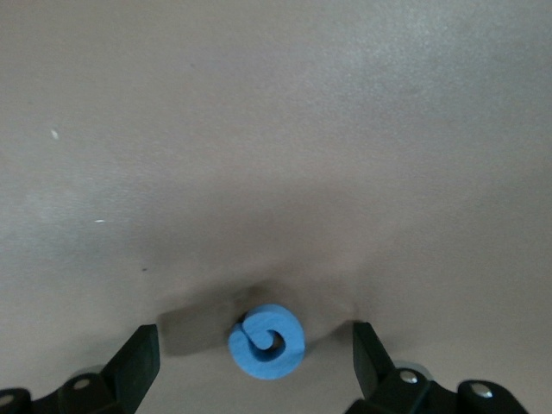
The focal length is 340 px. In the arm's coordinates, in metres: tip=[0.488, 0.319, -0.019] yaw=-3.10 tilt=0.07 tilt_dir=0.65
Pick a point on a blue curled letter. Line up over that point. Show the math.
Blue curled letter: at (266, 341)
Spot straight below the gripper: (255, 329)
Offset right in the picture ≈ 0.007 m
Offset up in the picture ≈ 0.005 m, after correcting for the viewing angle (in raw pixels, the point is below the landing spot)
Picture right, in the arm's axes = (cos(yaw), sin(yaw)) = (cos(-3.10), sin(-3.10)) = (-0.999, -0.042)
Picture up, in the arm's axes = (-sin(yaw), cos(yaw)) = (0.042, -0.999)
Move = offset right × picture right + offset up × picture up = 0.007 × (-0.999, -0.042) + 0.005 × (0.042, -0.999) = (-0.007, -0.005) m
Goal = tip + move = (0.488, 0.319) + (-0.007, -0.005) = (0.481, 0.314) m
Length of the move = √((-0.007)² + (-0.005)²) = 0.009 m
Lined up already (within 0.02 m)? 0.009 < 0.02, so yes
